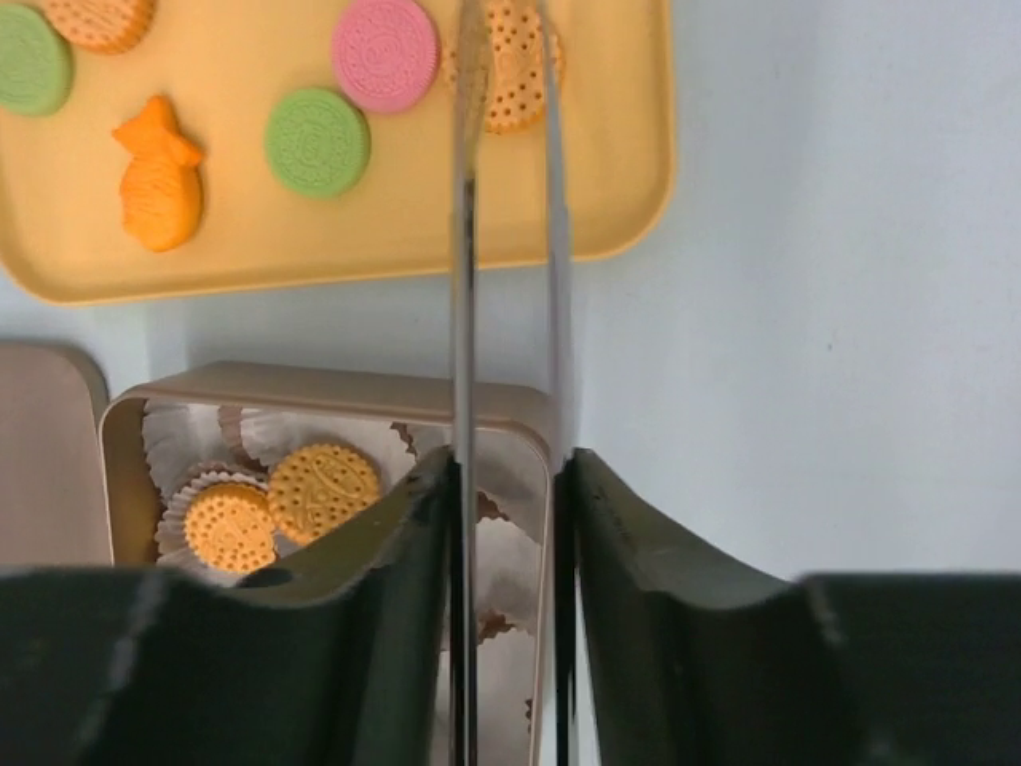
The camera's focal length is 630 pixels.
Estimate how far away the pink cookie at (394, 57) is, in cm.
25.9
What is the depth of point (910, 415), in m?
0.258
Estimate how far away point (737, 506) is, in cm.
27.8
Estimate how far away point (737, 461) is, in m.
0.273
